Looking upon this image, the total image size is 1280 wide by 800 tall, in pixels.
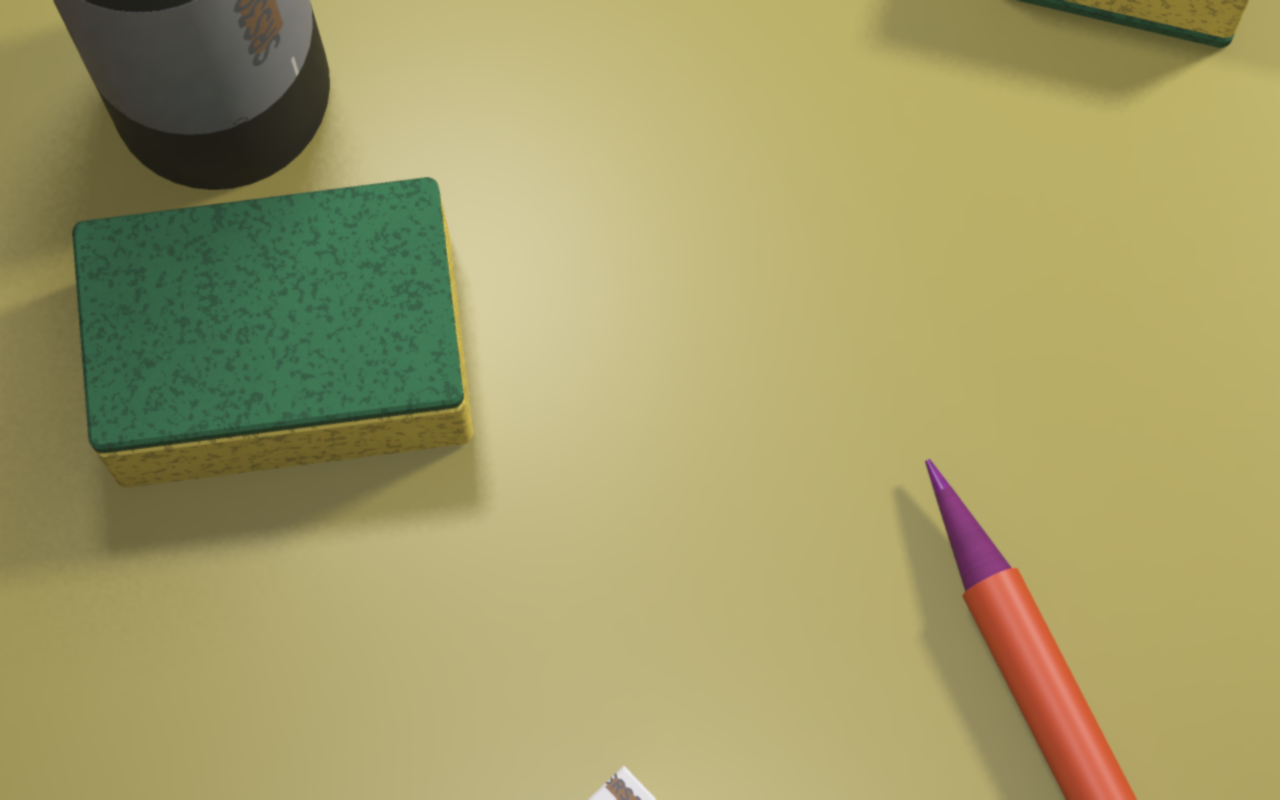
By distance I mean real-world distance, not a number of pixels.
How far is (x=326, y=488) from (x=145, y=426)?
0.186ft

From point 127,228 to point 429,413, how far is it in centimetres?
9.0

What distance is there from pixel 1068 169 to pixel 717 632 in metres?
0.157

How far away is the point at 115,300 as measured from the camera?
0.749 metres

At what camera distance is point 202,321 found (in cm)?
74.7

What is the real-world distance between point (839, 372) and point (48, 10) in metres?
0.238

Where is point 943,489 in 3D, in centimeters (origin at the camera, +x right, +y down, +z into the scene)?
(7.7, 2.3, 76.2)

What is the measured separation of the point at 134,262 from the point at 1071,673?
0.257 metres

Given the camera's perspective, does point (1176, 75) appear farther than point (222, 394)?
Yes

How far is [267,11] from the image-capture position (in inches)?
28.41

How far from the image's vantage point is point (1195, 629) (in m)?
0.761

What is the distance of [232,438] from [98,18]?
0.370ft

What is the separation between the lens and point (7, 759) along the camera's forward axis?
2.480ft

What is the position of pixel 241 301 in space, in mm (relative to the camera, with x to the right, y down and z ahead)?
(-100, -25, 749)

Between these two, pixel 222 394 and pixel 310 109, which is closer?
pixel 222 394

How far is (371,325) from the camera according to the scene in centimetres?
74.6

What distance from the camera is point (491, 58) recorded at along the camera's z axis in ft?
2.655

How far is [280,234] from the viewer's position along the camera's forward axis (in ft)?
2.472

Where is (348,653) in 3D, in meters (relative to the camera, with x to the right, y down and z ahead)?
(-0.074, 0.065, 0.762)

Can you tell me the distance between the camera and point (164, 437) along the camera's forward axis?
2.424 feet
